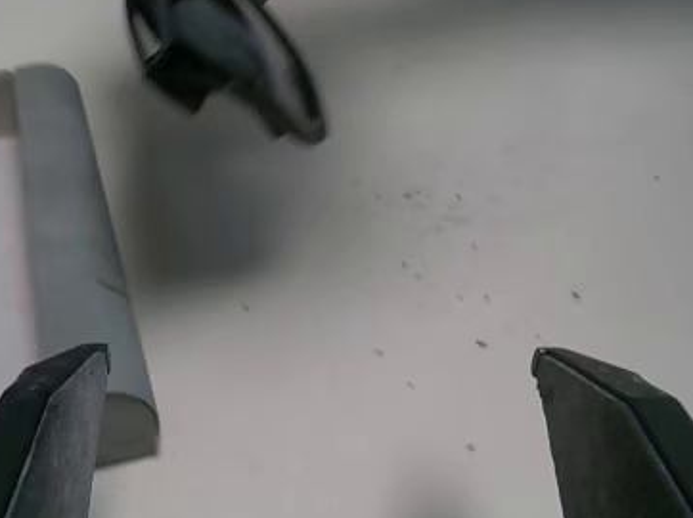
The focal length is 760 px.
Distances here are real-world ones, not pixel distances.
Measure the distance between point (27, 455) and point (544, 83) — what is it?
0.266 meters

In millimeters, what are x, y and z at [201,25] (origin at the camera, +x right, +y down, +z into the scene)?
(-30, -48, 154)

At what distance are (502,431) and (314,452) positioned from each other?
0.044 m

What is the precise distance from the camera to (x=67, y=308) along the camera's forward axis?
16.6 centimetres

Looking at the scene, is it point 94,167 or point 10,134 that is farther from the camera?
point 10,134

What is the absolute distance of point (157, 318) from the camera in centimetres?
19.9

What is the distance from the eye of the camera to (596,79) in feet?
1.015

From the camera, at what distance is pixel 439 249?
227 millimetres

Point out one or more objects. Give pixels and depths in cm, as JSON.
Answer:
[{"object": "sunglasses", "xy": [221, 35], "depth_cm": 15.4}]

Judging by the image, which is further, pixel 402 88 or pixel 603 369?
pixel 402 88

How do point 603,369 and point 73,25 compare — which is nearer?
point 603,369

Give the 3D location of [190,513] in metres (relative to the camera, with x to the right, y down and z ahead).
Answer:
(-0.033, 0.055, 0.157)

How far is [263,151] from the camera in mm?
262

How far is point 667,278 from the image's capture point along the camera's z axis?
0.222m

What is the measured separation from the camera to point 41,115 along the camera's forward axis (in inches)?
8.82

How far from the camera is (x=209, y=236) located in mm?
227

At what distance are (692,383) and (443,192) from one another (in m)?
0.093
